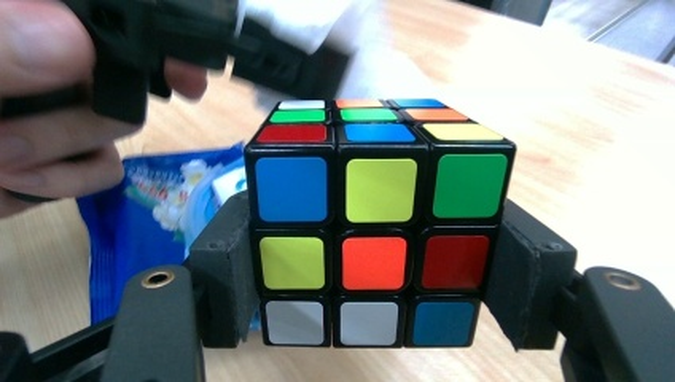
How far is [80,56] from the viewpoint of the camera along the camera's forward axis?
9.5 cm

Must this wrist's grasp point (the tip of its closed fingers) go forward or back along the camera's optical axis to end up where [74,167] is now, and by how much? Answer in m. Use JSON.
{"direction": "forward", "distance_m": 0.028}

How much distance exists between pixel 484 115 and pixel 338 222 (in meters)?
0.276

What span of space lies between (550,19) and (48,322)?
107.26 inches

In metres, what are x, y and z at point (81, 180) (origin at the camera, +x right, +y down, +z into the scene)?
(-0.106, -0.004, 0.143)

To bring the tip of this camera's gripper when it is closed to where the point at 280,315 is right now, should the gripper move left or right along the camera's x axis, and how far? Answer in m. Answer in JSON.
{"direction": "left", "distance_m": 0.023}

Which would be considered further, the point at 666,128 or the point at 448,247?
the point at 666,128

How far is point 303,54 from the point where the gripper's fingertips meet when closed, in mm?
61

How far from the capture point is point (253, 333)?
6.97 inches

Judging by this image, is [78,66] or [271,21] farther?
[271,21]

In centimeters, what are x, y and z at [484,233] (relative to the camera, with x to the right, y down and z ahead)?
(3.4, 1.0, 7.9)

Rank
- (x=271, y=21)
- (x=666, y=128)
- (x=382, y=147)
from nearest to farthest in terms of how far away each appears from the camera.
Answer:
(x=382, y=147)
(x=271, y=21)
(x=666, y=128)

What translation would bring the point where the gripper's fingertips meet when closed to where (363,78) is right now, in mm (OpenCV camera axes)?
(2, -51, 26)

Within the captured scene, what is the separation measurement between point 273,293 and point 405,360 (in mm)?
112

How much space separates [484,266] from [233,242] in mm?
58

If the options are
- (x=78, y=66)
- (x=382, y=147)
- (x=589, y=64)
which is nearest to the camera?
(x=382, y=147)

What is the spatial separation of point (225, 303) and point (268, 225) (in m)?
0.018

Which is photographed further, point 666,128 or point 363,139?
point 666,128

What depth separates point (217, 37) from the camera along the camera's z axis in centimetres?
11.0

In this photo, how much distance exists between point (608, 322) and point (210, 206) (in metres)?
0.188

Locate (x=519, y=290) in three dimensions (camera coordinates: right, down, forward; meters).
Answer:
(0.038, 0.021, 0.072)

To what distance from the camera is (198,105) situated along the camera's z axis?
32.5cm

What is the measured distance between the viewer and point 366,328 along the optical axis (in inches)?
3.46

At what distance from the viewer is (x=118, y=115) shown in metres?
0.119

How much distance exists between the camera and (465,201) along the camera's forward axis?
75 mm

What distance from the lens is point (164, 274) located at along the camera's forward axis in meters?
0.065

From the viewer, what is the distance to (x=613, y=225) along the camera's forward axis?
0.223m
